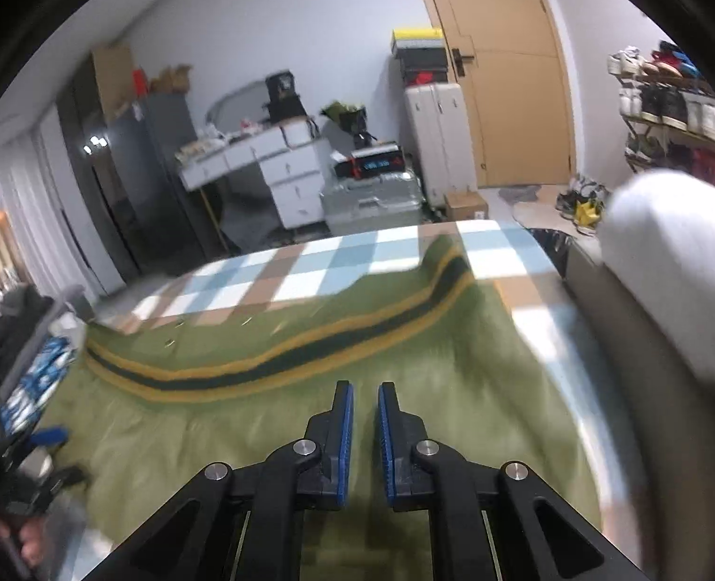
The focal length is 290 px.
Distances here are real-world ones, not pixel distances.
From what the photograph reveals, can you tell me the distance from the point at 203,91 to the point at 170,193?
0.839 metres

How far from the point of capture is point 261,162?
1465 mm

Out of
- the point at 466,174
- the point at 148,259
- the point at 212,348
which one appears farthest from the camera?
the point at 148,259

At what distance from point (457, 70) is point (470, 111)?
30.1cm

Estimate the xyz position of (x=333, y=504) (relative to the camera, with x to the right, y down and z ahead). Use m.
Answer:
(-0.007, 0.055, 0.060)

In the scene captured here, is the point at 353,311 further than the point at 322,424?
Yes

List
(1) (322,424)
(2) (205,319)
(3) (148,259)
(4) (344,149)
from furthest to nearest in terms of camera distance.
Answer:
(3) (148,259) > (4) (344,149) > (2) (205,319) > (1) (322,424)

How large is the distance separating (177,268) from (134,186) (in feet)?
2.598

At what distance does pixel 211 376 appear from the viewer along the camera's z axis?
22.0cm

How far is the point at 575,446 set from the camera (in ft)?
0.304

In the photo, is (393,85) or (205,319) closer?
(205,319)

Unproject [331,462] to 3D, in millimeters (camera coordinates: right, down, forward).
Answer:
(-8, 48, 72)

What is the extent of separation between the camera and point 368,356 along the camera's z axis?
0.185m

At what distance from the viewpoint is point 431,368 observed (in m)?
0.160

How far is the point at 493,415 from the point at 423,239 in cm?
31.9

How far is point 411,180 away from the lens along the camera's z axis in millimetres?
1219

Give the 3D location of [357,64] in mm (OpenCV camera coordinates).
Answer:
(-10, -1457, 1449)

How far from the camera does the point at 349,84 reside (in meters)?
1.534

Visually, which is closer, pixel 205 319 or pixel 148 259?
pixel 205 319

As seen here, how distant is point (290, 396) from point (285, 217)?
1603 millimetres

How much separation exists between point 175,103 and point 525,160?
2.587m

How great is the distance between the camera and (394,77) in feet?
4.841

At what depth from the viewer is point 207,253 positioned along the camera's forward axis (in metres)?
1.924
